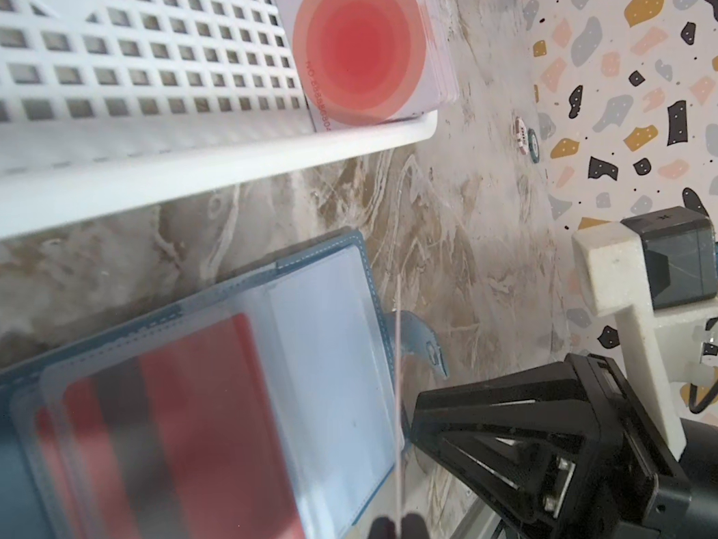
Between the point at (392, 313) and the point at (298, 242), the one more in the foreground is the point at (298, 242).
In the real scene, the point at (374, 473) and the point at (392, 313) are separated by 74 millimeters, point to point.
Between the point at (363, 451) and the point at (435, 355), the one that comes first in depth is the point at (363, 451).
In camera coordinates, the point at (367, 318) has a depth of 204 millimeters.
